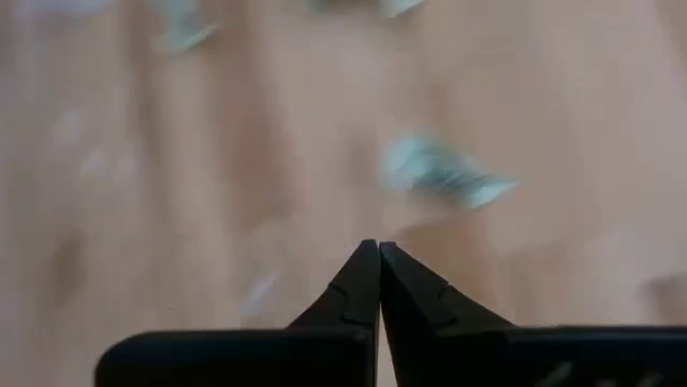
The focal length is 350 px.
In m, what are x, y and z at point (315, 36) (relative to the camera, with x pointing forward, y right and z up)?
(0.187, -0.018, 0.086)

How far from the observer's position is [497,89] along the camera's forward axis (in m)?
0.161

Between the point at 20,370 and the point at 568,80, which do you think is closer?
the point at 568,80

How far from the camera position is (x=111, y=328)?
0.198m

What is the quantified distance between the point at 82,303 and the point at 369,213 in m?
0.182

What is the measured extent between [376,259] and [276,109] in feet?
0.408

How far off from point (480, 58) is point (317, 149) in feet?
0.296

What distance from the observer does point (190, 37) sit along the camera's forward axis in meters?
0.207

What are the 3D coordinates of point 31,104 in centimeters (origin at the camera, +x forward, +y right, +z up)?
(23.3, -21.4, 6.1)

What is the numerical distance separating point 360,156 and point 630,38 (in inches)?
5.07

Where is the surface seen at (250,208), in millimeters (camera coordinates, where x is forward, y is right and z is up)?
(185, -52, -7)

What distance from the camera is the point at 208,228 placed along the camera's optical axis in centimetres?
19.0

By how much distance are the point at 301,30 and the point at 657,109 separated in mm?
170

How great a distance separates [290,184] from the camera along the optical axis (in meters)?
0.181

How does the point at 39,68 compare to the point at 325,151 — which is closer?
the point at 325,151

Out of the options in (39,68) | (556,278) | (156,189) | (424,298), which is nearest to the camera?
(424,298)

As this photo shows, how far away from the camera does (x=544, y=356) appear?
3.6cm

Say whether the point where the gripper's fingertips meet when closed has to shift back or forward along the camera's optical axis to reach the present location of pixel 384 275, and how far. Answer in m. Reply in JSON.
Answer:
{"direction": "back", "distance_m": 0.024}

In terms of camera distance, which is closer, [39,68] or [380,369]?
[380,369]

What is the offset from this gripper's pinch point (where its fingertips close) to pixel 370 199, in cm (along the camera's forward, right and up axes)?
(6.1, 0.1, 1.7)

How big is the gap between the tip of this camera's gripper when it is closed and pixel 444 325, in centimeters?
5.1

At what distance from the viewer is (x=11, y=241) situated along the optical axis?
8.83 inches

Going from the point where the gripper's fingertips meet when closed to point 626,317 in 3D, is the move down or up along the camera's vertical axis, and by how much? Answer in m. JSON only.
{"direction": "down", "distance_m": 0.031}

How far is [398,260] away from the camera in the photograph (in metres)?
0.090

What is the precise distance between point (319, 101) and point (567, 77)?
0.117 m

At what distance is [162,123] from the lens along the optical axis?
0.673 ft

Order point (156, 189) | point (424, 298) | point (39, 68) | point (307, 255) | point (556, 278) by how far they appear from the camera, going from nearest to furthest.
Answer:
1. point (424, 298)
2. point (556, 278)
3. point (307, 255)
4. point (156, 189)
5. point (39, 68)
